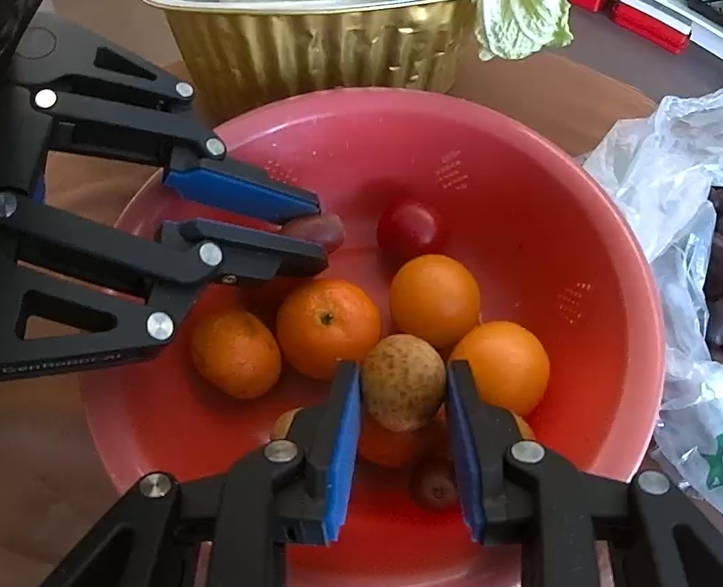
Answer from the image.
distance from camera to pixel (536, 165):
6.0 inches.
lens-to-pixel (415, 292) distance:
6.1 inches.
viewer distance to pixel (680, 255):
5.0 inches.
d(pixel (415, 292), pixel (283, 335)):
2.0 inches.
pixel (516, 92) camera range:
10.4 inches.
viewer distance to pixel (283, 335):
6.0 inches.
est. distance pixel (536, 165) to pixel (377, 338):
3.7 inches.
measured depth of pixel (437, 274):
6.0 inches.
